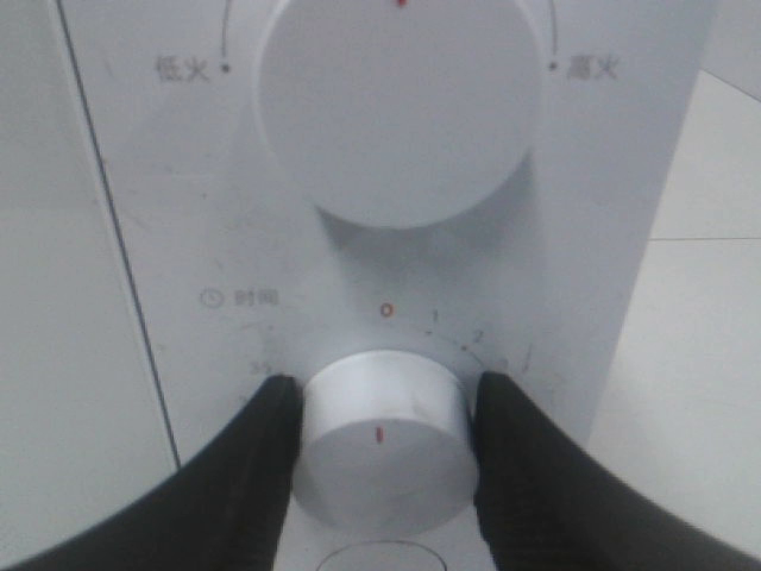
whats the distance to the round button near (x=397, y=107) from the gripper fingers
Give it in centimetres. Digits only. 6.8
